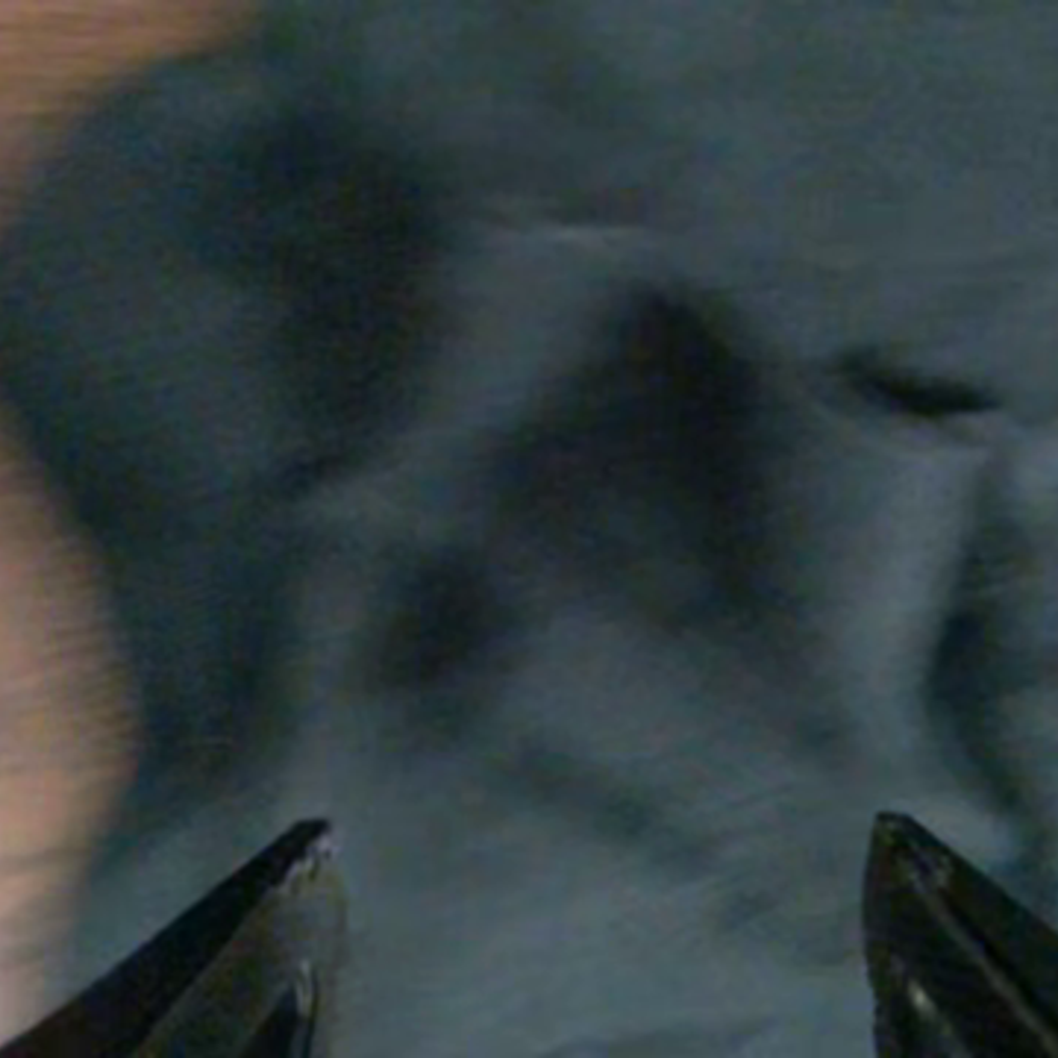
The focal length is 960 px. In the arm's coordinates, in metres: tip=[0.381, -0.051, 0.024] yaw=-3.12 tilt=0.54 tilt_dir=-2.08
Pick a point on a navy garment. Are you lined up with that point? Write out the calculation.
Navy garment: at (768, 415)
Going straight down, the gripper lands at: (529, 781)
Gap right in the picture ≈ 0.034 m
Gap up in the picture ≈ 0.051 m
Picture right, in the arm's axes = (cos(yaw), sin(yaw)) = (cos(-3.12), sin(-3.12)) = (-1.000, -0.022)
Picture up, in the arm's axes = (-sin(yaw), cos(yaw)) = (0.022, -1.000)
Move = gap right × picture right + gap up × picture up = 0.034 × (-1.000, -0.022) + 0.051 × (0.022, -1.000) = (-0.033, -0.052) m
Goal = tip + move = (0.381, -0.051) + (-0.033, -0.052) = (0.348, -0.103) m
Distance to move = √((-0.033)² + (-0.052)²) = 0.062 m
Lined up (within 0.02 m)? 0.062 ≥ 0.02, so no
